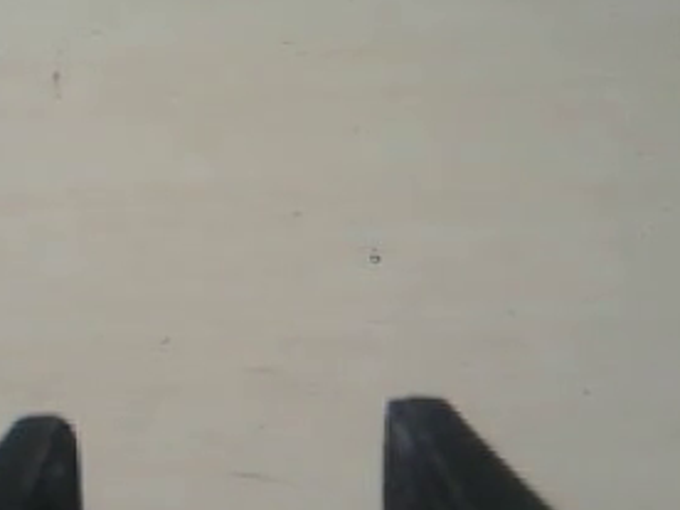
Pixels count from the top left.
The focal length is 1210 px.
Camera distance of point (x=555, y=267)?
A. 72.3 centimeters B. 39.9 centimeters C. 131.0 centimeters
B
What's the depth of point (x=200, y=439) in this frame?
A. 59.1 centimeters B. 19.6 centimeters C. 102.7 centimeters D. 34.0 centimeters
D
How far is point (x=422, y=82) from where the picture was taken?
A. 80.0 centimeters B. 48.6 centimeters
B
